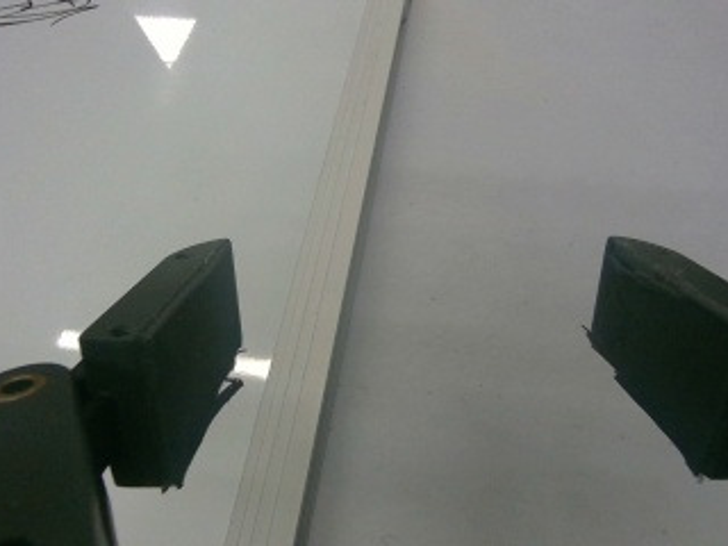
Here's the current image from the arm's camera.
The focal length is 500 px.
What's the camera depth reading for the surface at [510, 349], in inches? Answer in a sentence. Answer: It's roughly 5.6 inches from the lens.
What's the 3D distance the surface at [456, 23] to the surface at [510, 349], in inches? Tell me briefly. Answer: About 6.1 inches apart.
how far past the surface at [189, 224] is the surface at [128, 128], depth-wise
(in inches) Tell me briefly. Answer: About 1.1 inches.
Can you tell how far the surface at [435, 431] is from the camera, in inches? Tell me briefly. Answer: Estimated at 5.3 inches.
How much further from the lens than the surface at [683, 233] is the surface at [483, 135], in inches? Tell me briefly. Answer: Around 1.2 inches, I think.
